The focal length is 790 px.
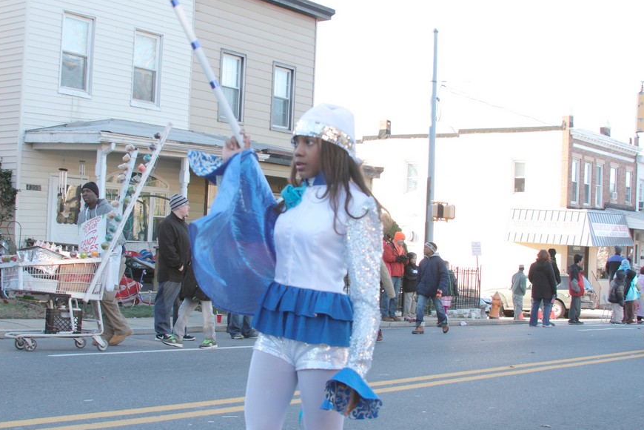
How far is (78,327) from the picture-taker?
9.91 metres

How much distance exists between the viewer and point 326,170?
352cm

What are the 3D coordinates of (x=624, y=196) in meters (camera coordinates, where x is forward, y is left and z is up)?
(40.45, -15.39, 0.96)

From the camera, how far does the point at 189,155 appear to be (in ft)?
13.1

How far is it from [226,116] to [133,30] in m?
15.5

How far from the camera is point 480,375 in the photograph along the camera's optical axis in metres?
9.89

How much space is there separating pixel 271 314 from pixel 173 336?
26.0 ft

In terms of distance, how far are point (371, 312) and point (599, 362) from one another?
31.0 ft

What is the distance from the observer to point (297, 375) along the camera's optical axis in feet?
11.3

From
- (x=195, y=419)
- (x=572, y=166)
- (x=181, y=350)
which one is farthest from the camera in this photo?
(x=572, y=166)

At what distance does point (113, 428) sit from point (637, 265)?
4014cm

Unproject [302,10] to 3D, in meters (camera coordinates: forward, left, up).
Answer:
(21.96, 0.55, 5.72)

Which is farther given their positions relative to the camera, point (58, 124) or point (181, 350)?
point (58, 124)

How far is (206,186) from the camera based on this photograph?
2031 cm

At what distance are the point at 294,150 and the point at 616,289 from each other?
65.1 ft

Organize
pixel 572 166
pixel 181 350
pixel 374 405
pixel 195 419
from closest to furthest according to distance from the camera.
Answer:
1. pixel 374 405
2. pixel 195 419
3. pixel 181 350
4. pixel 572 166

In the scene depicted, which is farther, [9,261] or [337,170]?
[9,261]

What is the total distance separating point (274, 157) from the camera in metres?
20.2

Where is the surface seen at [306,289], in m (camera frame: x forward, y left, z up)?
(3.45, 0.07, -0.32)

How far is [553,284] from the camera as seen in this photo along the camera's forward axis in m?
19.4

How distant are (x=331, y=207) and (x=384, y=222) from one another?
0.99 feet

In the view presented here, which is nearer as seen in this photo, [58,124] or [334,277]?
[334,277]

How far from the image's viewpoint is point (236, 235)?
379 centimetres
